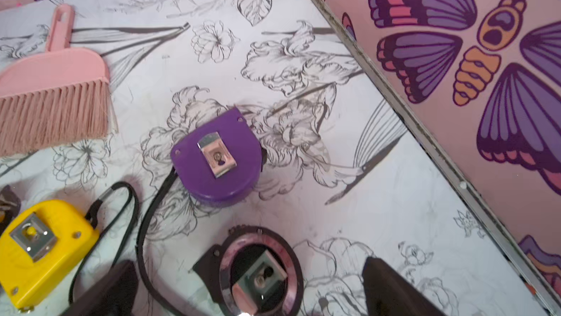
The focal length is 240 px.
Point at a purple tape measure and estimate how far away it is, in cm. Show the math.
Position in the image: (218, 157)
Opposite edges: (184, 185), (257, 140)
Apparent span = √((257 − 184)² + (185 − 140)²) = 86 px
Actual span ≈ 6.5 cm
Depth = focal length × actual span ÷ apparent span = 240 × 6.5 ÷ 86 = 18.1 cm
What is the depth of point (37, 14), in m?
0.308
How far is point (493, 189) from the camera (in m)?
0.223
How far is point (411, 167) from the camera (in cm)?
21.1
